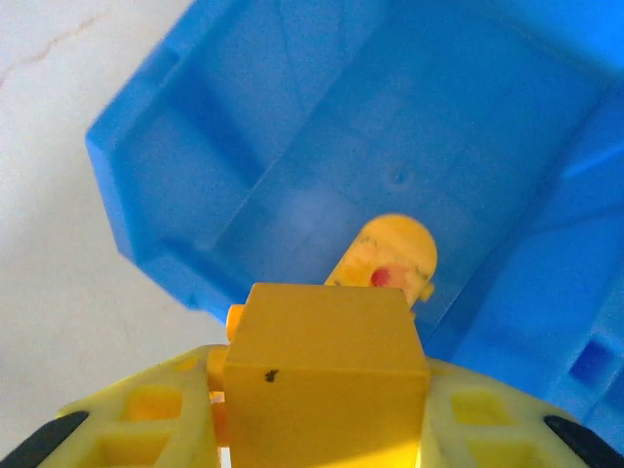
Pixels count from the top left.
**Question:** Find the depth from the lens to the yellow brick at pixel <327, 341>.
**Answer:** 7.3 cm

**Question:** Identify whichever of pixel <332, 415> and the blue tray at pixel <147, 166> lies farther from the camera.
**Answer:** the blue tray at pixel <147, 166>

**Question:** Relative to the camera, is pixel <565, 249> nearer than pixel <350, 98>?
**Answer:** yep

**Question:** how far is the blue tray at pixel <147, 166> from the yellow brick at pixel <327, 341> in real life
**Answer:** 9.1 cm

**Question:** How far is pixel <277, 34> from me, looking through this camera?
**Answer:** 14.9 cm

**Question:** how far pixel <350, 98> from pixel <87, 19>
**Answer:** 18.1 cm

